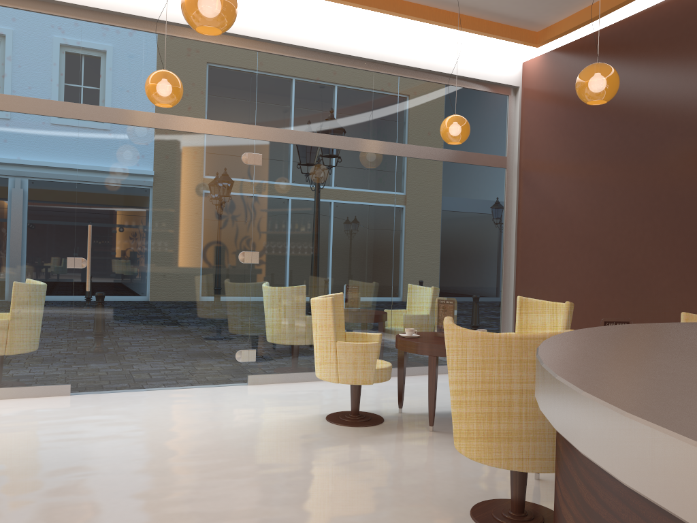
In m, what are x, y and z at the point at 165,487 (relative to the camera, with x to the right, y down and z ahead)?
(-1.02, 1.26, 3.37)

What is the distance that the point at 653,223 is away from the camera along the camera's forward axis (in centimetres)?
563

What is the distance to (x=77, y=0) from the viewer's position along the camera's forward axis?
5366 mm

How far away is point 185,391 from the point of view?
5756mm

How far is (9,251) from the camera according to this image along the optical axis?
5252mm

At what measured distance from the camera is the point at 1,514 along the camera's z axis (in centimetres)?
296

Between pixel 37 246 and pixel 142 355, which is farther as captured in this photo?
pixel 142 355

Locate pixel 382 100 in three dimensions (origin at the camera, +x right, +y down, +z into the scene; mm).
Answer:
(376, -1795, 6732)

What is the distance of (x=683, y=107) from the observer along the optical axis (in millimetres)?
5362

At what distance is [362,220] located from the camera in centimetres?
665

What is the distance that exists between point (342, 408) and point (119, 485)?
2.27 m

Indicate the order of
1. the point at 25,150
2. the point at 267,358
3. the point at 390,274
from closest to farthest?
the point at 25,150, the point at 267,358, the point at 390,274

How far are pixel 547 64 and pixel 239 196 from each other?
3901 mm

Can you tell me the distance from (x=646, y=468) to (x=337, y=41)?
6221 mm

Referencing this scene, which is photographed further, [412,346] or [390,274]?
[390,274]

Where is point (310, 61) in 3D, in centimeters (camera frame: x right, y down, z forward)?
(-41, -211, 637)

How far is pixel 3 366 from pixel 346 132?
3991 millimetres

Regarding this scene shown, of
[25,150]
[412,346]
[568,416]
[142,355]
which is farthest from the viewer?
[142,355]

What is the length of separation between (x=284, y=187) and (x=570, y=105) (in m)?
3.29

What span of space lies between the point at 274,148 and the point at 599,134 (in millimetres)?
3378

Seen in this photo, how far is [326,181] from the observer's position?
647 centimetres

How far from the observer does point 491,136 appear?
24.1ft

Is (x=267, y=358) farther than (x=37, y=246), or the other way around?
(x=267, y=358)
